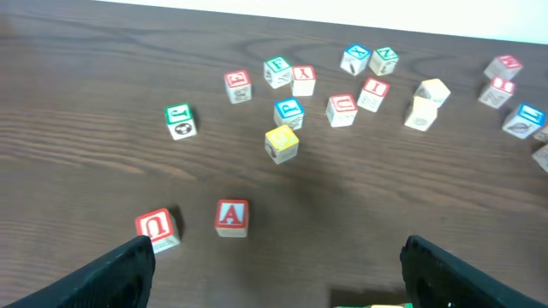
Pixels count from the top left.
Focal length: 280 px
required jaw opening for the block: 31 mm
